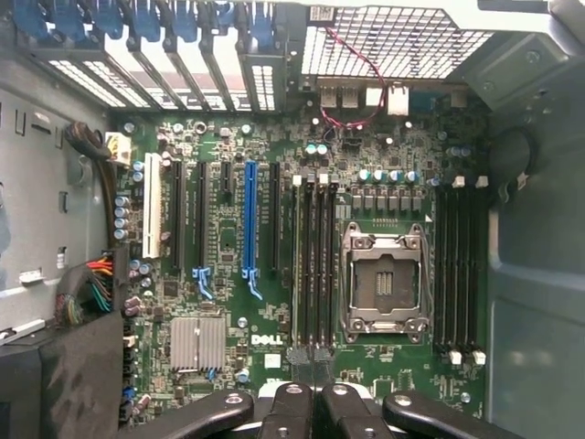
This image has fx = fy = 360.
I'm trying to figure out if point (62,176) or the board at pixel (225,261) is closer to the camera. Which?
point (62,176)
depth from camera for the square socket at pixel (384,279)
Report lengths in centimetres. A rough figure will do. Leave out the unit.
31
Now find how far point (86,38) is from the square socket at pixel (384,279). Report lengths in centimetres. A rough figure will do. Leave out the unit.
27
